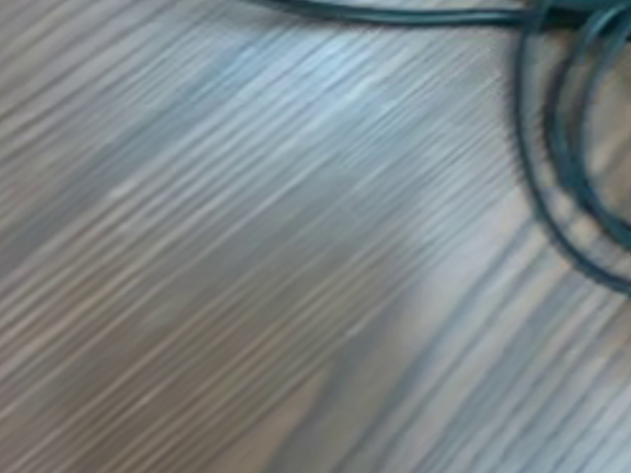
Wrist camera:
Say the depth of the spot at pixel (611, 348). Report lengths in inches. 10.4 in
In three-dimensional space, how far apart are the spot at pixel (16, 47) and the spot at pixel (553, 354), in inches? 7.3 in
If I'm looking through this camera, how far away is the spot at pixel (371, 389), in inches? 10.4 in
How far does the camera sit from the spot at pixel (6, 279), in inches? 10.4 in
Judging from the image, how far is the spot at pixel (6, 279) from the spot at pixel (371, 389), in inches? 4.3 in
Quick one: depth of the spot at pixel (233, 67), in inches? 10.4 in
